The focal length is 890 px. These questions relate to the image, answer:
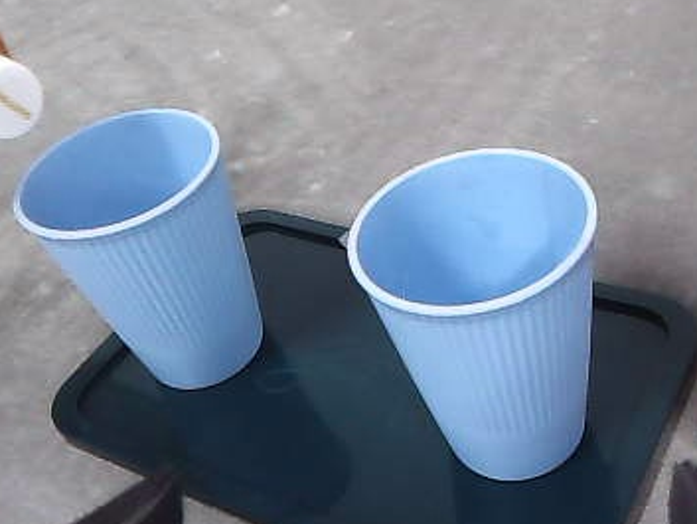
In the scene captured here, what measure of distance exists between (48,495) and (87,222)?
11.9 centimetres

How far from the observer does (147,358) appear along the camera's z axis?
40.6 cm

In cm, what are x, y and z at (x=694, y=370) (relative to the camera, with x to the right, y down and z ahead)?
(14.3, 4.5, 35.8)

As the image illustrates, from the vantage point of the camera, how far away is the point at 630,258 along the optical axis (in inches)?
16.29

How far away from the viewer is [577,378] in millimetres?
311

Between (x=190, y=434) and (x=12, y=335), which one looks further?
(x=12, y=335)

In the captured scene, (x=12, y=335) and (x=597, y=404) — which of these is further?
(x=12, y=335)

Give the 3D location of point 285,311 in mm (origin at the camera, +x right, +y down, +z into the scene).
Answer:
(-31, 24, 443)

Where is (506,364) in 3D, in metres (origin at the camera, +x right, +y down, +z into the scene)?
(0.051, 0.033, 0.284)

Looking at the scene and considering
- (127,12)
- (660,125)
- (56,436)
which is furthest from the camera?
(127,12)

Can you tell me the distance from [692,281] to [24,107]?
0.926 ft

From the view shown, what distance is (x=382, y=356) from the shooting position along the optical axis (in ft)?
1.32

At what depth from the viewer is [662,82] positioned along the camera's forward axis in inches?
20.09

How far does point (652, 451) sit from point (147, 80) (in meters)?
0.47

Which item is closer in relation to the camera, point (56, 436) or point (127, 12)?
point (56, 436)

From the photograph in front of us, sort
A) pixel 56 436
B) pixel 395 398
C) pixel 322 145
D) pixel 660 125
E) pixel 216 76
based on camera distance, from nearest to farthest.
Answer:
pixel 395 398, pixel 56 436, pixel 660 125, pixel 322 145, pixel 216 76

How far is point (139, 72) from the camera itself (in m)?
0.67

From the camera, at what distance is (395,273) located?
1.061 feet

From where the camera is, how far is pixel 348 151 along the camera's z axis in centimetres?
53.6

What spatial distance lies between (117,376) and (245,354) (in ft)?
0.22

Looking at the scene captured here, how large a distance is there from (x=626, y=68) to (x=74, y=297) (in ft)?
1.13

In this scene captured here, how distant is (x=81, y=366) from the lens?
44.5cm

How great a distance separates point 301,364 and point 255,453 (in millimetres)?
50
